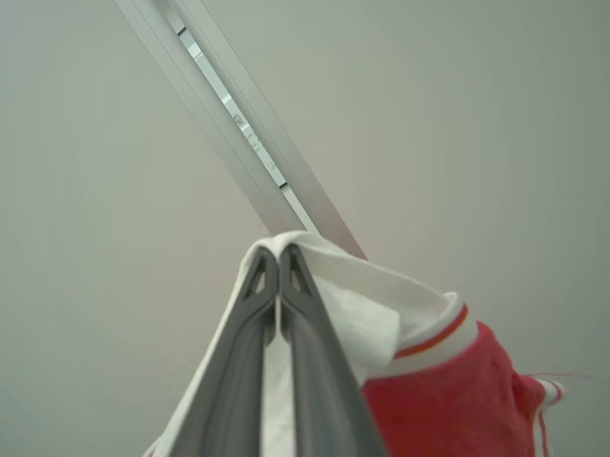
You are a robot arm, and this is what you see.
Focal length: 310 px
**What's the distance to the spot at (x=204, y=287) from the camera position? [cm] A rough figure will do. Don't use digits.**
thirty-three centimetres

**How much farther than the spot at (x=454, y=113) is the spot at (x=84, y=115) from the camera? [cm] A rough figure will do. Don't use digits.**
five centimetres

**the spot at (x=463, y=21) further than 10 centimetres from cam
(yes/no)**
yes

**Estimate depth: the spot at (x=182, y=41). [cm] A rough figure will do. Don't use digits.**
twenty-eight centimetres

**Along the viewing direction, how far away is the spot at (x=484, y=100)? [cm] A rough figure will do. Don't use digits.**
twenty-six centimetres

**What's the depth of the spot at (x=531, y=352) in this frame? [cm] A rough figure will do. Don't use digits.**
twenty-nine centimetres

